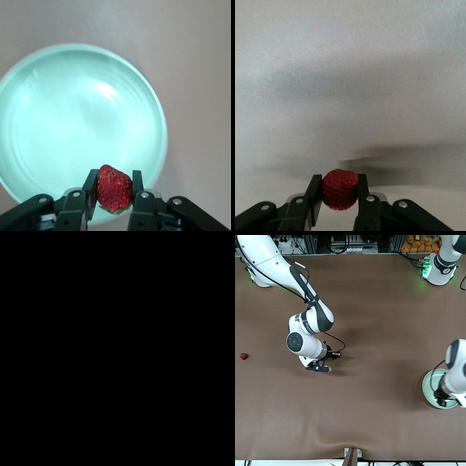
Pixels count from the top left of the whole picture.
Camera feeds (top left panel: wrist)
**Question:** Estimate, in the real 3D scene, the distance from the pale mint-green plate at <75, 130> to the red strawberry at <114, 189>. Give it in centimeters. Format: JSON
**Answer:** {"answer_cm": 11.5}

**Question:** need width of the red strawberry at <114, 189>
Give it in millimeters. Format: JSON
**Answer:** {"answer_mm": 26}

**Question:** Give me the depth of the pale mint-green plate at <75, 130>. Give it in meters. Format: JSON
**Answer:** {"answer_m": 0.225}

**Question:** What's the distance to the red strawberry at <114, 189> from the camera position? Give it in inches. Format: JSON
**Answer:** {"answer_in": 5.1}

